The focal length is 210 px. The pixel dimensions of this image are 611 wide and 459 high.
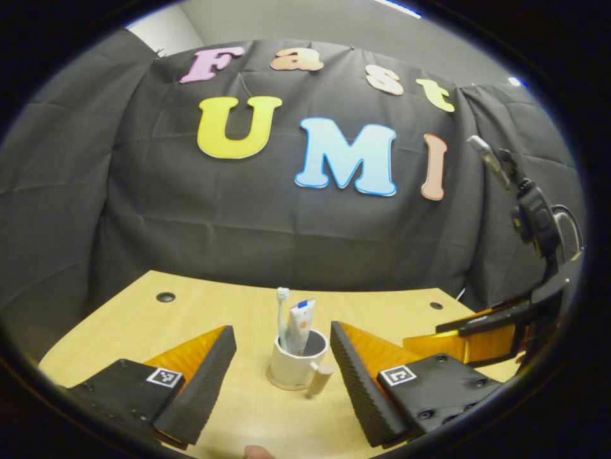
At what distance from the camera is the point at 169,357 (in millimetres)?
73

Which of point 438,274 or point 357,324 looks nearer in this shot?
point 357,324

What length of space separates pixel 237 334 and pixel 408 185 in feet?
2.881

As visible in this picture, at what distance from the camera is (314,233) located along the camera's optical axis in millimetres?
787

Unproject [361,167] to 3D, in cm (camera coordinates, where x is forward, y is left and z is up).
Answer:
(77.5, -23.5, 28.6)

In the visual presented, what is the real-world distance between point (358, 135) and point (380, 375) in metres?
0.885

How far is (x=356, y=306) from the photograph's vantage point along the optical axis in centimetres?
61.4

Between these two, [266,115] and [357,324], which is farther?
[266,115]

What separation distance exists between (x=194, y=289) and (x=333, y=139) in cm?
81.6

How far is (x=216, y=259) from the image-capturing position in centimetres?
74.2

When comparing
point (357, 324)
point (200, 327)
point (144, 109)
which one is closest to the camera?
point (200, 327)

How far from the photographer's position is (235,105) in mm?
704

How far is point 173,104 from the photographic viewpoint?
632 mm

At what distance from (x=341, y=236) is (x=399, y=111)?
0.731 meters

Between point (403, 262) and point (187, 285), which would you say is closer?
point (187, 285)

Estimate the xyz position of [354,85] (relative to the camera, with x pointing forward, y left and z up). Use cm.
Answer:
(73.2, -26.3, 78.7)

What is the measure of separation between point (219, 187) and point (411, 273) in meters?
0.946

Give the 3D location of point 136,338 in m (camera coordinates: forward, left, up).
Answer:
(0.259, 0.355, -0.271)

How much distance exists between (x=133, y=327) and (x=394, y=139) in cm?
116.3

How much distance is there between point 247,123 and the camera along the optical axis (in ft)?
2.375

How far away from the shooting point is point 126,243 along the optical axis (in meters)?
0.641

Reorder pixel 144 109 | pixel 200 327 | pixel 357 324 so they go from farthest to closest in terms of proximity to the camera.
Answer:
1. pixel 144 109
2. pixel 357 324
3. pixel 200 327

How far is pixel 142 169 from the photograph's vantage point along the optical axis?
0.637 meters
